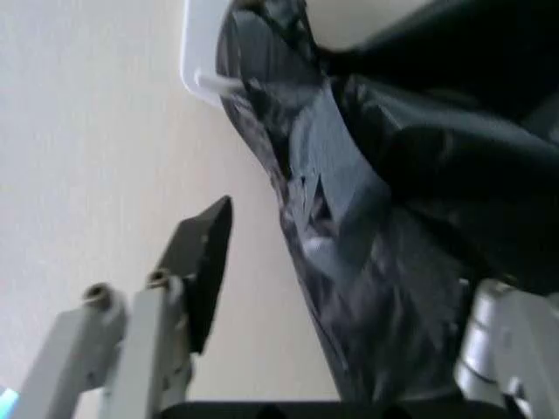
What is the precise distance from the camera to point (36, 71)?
0.214m

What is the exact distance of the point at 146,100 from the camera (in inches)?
7.89

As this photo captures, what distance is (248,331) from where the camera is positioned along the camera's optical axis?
28.5 centimetres

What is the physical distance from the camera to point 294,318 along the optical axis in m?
0.257

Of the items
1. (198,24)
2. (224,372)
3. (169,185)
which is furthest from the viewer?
(224,372)

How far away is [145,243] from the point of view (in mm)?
267

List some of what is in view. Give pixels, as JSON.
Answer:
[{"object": "crinkly black folds", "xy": [350, 218]}]

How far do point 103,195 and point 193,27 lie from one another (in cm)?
15.5

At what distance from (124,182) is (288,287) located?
0.156m

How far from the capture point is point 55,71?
210 millimetres

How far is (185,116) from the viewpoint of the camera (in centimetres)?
19.7

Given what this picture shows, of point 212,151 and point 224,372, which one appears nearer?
point 212,151

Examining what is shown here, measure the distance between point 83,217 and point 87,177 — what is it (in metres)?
0.030

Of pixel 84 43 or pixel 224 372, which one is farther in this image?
pixel 224 372

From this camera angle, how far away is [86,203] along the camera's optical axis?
261mm

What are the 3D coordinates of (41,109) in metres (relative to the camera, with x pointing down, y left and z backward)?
(-0.063, 0.194, -0.229)

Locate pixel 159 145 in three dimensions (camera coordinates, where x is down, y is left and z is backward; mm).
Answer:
(-38, 90, -214)
